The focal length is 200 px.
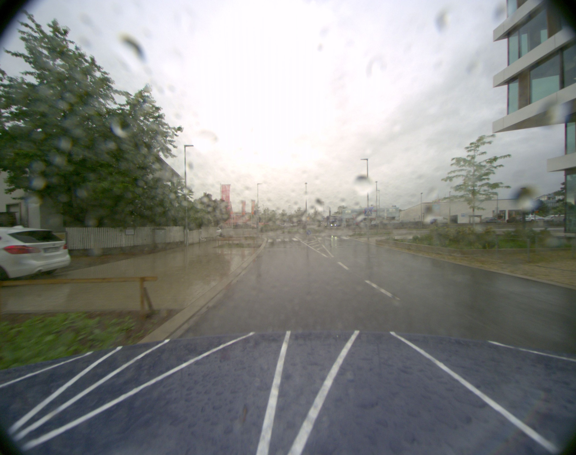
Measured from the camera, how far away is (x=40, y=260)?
560 cm

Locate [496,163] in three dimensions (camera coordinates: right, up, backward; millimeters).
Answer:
(11807, 3762, -11515)

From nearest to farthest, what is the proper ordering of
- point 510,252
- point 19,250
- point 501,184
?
point 19,250, point 510,252, point 501,184

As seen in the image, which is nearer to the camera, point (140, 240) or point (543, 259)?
point (543, 259)

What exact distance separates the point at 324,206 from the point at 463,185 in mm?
47731

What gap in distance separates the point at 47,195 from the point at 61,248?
7096 mm

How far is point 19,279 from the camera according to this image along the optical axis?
5.16 metres

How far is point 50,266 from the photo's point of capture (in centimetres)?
582

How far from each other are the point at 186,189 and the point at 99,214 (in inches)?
223

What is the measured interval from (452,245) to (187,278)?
11955 mm

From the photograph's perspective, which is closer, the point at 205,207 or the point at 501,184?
the point at 501,184

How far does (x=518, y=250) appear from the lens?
9105mm

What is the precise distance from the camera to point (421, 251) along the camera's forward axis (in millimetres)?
10788

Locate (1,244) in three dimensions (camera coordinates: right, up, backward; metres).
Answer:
(-7.29, -0.37, -5.13)

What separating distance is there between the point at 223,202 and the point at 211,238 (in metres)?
4.54

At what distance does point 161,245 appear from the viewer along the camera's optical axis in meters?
13.7

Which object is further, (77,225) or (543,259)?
(77,225)

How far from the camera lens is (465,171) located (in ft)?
40.0

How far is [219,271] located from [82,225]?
9996mm

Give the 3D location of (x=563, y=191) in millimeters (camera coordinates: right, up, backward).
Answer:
(29161, 4043, -21507)

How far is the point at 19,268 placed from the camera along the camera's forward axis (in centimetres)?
516

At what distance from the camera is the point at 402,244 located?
41.1 ft

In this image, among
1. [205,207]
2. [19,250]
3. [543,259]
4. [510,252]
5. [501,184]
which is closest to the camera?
[19,250]
